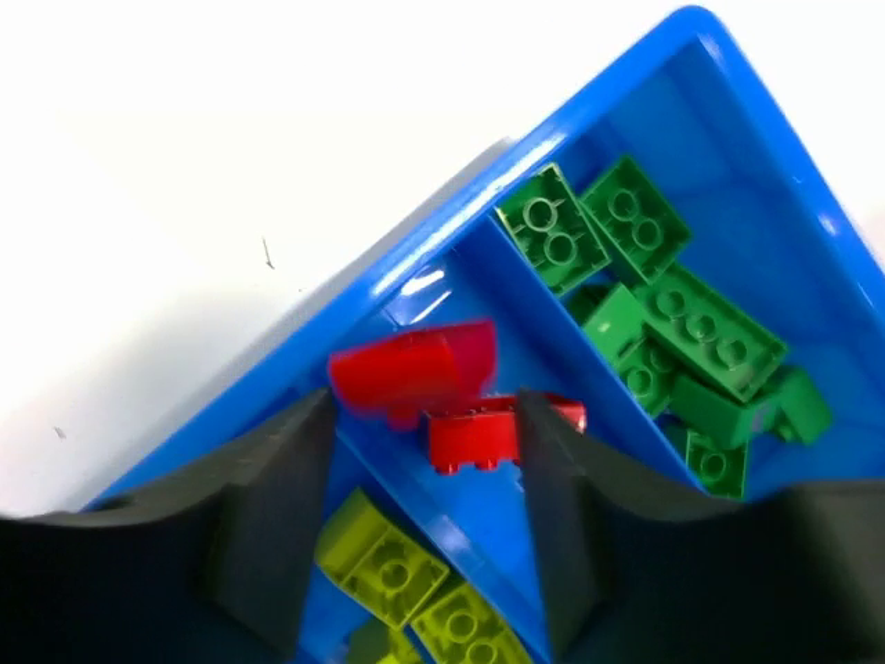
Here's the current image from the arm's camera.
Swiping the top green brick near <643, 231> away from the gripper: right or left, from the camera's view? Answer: right
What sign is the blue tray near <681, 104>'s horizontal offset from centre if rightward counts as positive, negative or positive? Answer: positive
